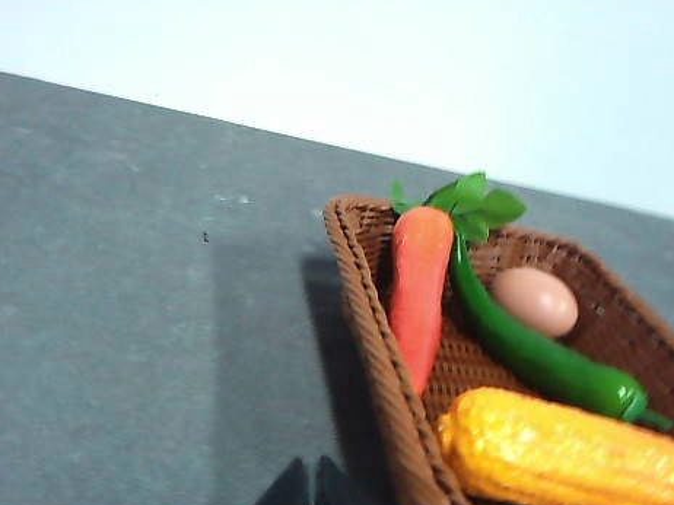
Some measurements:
Query: Using a camera frame where z increases straight out from the lens, is the z value of the corn smaller than that of the egg at (536, 301)?
Result: yes
Query: Sweeping your eyes across the image from right to left, which do you reach first, the green pepper at (543, 361) or the carrot?
Result: the green pepper
Query: If a tool sweeps the carrot leftward in the camera image, does the carrot get closer to the green pepper at (543, 361)?
Result: no
Query: When adding a border on one side to centre the corn, which side gets the border, left or right?
Result: right
Query: In the camera's view, would moving the gripper a little to the left bring it sideways nearer to the corn?
Result: no
Query: If the photo is cropped starting at the lower edge, would the carrot be removed before the corn?
Result: no
